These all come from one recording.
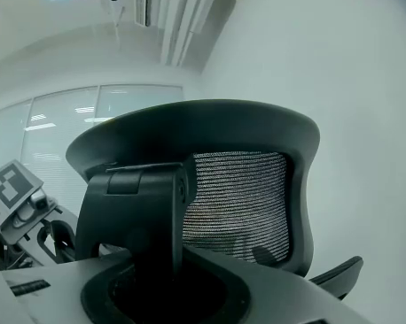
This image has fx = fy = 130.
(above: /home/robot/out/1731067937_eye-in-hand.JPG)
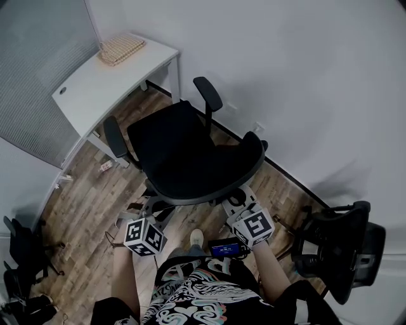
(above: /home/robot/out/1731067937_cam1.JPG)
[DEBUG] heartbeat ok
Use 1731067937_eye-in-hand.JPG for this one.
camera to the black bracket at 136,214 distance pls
2.6 inches
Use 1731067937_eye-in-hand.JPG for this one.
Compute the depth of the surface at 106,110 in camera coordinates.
48.8 inches
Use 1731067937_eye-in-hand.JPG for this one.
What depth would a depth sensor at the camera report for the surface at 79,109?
43.7 inches
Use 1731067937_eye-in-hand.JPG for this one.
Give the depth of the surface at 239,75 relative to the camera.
41.0 inches
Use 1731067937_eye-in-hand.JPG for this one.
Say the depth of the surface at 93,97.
47.1 inches
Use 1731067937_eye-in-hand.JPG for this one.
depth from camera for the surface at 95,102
47.1 inches
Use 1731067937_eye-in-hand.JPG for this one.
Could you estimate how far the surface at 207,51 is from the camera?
61.1 inches
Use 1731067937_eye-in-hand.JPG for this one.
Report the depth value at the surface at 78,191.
39.0 inches
